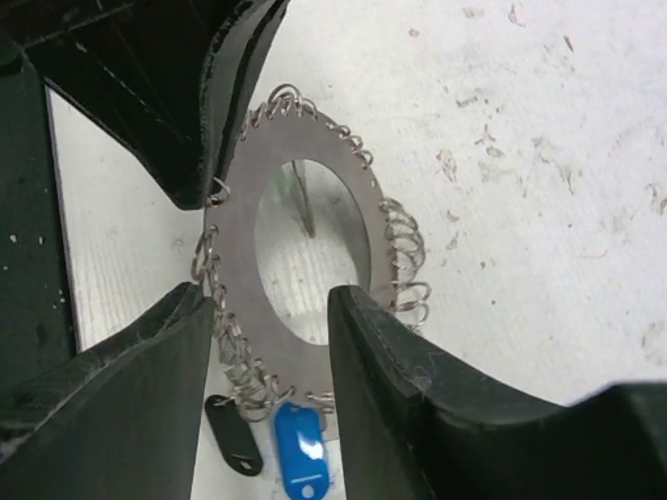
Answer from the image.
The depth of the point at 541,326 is 32.6 cm.
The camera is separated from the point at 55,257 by 29.4 cm.
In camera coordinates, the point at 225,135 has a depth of 18.1 cm.
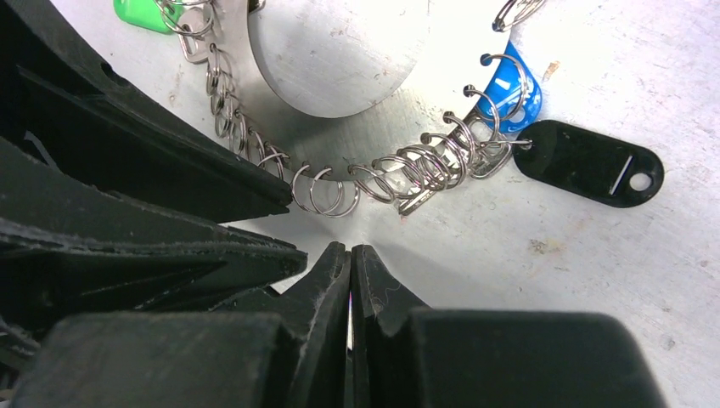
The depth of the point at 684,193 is 12.2 cm.
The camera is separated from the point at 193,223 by 10.6 cm.
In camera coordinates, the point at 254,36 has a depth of 17.3 cm.
